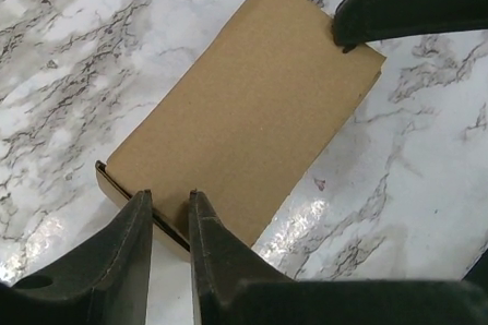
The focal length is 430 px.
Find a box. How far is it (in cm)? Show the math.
Pixel: (264, 99)
Edges: (183, 75), (302, 173)
Size in pixels = √((302 − 183)² + (173 − 75)²) = 154 px
True size ≈ 5.8 cm
Depth = focal length × true size ÷ size in pixels = 430 × 5.8 ÷ 154 = 16.2 cm
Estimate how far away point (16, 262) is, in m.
0.24
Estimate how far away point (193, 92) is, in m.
0.16
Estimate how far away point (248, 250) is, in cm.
9.3
